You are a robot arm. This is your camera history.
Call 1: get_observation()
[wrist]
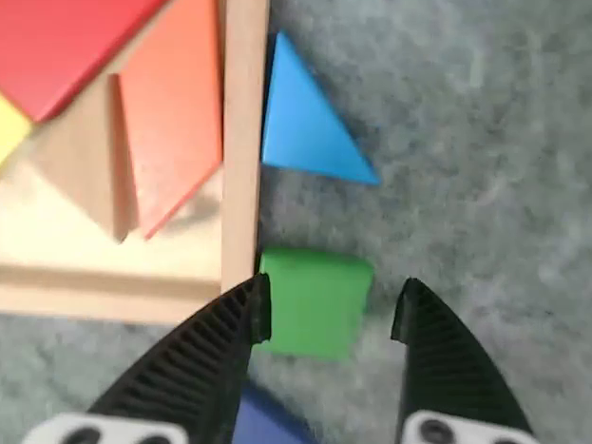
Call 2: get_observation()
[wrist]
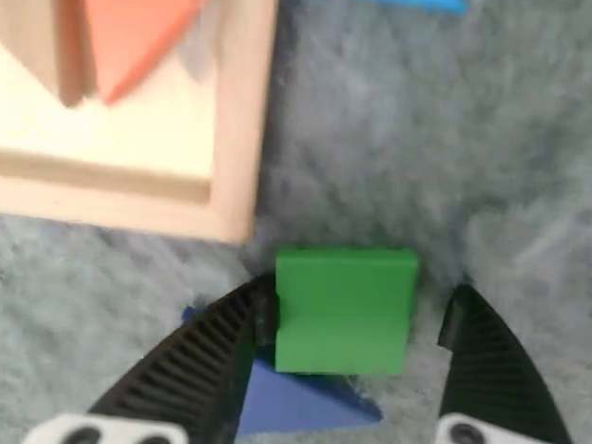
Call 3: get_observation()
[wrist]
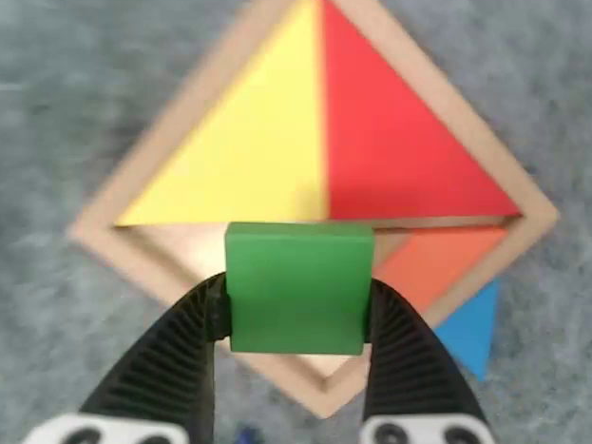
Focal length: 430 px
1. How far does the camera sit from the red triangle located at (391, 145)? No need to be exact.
about 147 mm
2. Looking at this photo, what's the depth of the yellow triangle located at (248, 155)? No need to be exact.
about 146 mm
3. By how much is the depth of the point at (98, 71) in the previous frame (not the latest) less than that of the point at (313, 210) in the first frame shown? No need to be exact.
45 mm
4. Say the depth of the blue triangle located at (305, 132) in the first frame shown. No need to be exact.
about 121 mm
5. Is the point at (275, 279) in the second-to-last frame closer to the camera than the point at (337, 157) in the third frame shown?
yes
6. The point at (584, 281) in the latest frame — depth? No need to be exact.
about 171 mm
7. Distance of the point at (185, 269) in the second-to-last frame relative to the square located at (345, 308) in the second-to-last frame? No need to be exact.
about 45 mm
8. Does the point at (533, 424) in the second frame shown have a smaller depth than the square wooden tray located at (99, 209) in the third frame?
yes
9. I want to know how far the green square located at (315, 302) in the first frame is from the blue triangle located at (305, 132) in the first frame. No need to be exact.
about 54 mm
